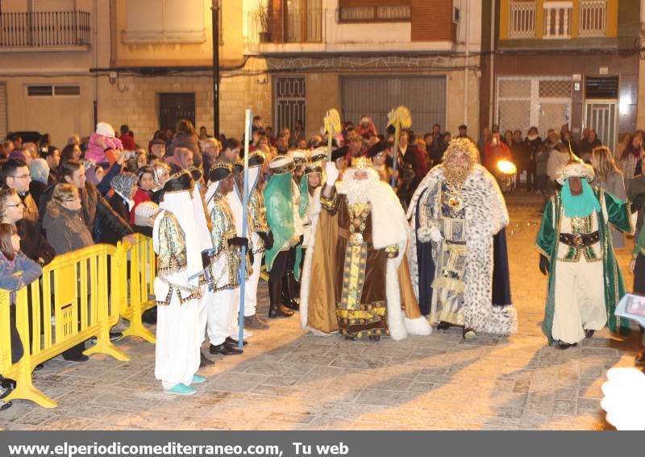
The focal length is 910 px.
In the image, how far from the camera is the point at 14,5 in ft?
90.1

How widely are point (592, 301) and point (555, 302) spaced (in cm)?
38

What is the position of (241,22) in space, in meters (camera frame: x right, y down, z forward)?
(-2.28, -5.78, 25.50)

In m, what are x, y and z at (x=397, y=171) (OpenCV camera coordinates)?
(1.15, -0.88, 13.99)

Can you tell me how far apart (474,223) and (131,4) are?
2004cm

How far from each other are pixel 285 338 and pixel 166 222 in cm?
246

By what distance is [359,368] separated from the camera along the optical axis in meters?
7.80

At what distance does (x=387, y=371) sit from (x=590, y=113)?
18823mm

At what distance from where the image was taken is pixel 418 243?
30.2ft

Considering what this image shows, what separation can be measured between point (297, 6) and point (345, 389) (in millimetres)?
20108

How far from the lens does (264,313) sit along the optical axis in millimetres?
9945

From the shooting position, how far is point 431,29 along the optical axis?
80.9 feet

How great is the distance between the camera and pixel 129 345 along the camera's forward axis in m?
8.55

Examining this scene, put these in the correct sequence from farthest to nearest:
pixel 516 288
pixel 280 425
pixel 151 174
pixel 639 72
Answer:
pixel 639 72
pixel 516 288
pixel 151 174
pixel 280 425

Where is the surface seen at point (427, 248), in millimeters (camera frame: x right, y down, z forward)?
(1062, 203, 9156)

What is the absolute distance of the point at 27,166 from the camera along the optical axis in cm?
797

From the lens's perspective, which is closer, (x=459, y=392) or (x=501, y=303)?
(x=459, y=392)

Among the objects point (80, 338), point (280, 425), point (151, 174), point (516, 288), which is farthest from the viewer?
point (516, 288)

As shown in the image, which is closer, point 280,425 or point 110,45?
point 280,425

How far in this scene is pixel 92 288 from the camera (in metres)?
7.82

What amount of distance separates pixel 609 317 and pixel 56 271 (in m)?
5.01

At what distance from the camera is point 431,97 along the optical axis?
25.4 metres
